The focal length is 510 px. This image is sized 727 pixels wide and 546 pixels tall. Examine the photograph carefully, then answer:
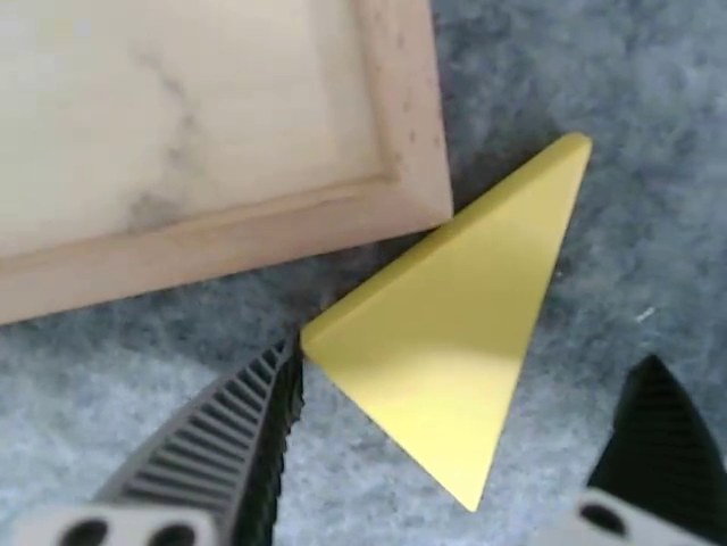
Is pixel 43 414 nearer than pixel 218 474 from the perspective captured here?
No

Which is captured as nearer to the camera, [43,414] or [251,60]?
[251,60]

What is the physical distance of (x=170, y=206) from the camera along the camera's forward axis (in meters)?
0.10

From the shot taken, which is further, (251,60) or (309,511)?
(309,511)

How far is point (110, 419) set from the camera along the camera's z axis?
0.12m

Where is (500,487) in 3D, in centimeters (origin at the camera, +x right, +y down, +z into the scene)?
(4.0, 6.1, 14.9)

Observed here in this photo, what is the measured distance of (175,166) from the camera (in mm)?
96

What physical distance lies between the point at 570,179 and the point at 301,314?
6.4 centimetres

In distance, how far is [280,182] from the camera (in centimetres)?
10.1

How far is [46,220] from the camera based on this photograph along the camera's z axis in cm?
9.9

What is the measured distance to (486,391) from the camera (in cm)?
12.6

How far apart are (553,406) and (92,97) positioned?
12.7 cm

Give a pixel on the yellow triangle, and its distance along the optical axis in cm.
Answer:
[454,341], 11.8 cm

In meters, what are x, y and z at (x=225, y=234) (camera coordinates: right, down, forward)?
(-0.027, -0.008, 0.101)

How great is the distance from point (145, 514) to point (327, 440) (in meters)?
0.07

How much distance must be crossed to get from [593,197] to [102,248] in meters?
0.10

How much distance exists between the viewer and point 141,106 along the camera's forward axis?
0.09m

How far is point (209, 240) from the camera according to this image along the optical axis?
101 mm
